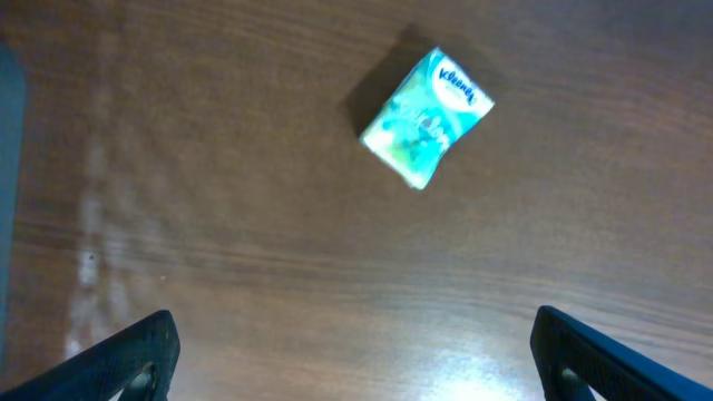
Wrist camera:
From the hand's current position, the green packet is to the right.
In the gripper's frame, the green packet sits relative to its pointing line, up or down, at 2.6cm up.
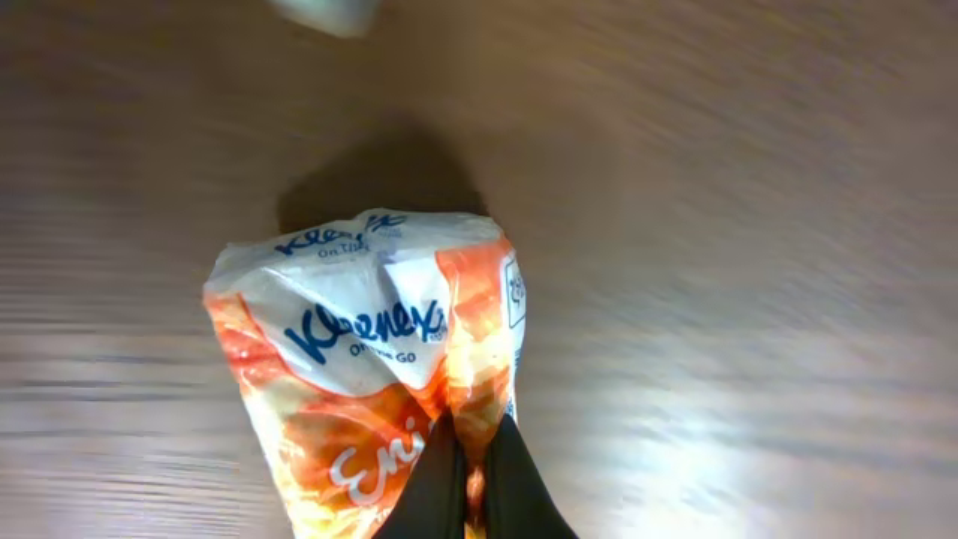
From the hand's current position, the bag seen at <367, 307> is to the left.
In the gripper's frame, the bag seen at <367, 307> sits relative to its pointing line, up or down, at 3.1cm up.
